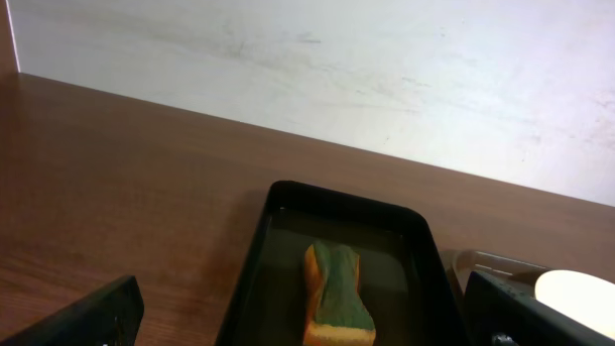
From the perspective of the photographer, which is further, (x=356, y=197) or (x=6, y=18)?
(x=6, y=18)

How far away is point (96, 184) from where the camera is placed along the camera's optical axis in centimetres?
37.6

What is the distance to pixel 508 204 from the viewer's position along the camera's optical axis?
21.87 inches

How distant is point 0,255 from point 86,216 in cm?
7.2

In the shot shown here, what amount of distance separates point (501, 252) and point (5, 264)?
1.733ft

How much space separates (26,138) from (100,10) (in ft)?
0.86

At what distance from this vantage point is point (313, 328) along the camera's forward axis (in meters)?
0.25

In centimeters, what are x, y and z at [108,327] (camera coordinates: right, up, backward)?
(-4.9, -3.8, -7.9)

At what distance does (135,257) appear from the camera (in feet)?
0.98

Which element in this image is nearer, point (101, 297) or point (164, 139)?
point (101, 297)

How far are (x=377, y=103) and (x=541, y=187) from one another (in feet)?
1.24

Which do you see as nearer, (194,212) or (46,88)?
(194,212)

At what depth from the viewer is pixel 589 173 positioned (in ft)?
2.06

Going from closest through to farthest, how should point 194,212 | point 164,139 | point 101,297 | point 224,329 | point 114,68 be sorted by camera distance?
point 101,297, point 224,329, point 194,212, point 164,139, point 114,68

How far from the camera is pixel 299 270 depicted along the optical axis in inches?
12.76

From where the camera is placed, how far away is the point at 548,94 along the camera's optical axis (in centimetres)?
56.9

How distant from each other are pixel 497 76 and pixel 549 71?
8.5cm

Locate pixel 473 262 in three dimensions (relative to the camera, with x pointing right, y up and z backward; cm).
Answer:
(19.9, -10.8, -39.1)

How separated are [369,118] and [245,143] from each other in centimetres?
23.2

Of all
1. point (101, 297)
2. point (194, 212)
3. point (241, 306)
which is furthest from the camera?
point (194, 212)

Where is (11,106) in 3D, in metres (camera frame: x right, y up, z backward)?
(-0.447, 0.101, -0.488)

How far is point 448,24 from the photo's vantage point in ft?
1.74

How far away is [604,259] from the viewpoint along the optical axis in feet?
1.53
